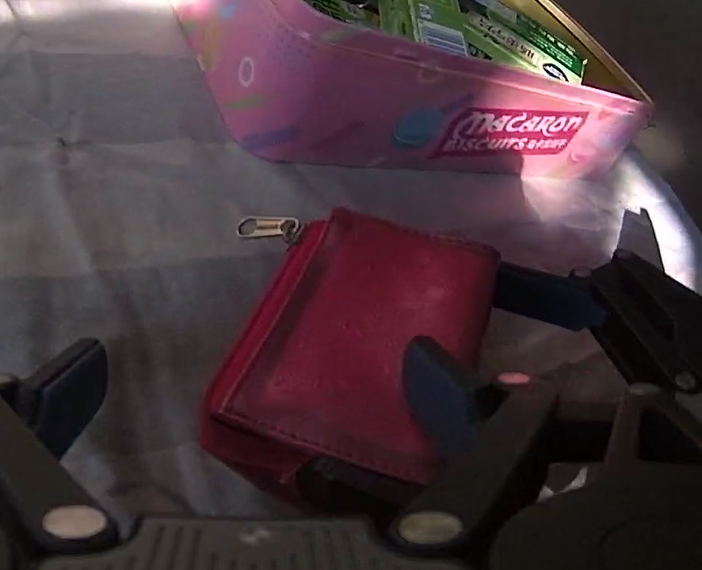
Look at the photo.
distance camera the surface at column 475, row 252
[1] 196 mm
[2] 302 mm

1

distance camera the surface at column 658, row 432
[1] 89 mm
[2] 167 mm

1

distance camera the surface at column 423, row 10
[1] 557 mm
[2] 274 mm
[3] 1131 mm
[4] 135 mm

2

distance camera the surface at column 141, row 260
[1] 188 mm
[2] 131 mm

1

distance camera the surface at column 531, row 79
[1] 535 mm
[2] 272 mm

2

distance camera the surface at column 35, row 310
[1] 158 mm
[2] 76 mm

1

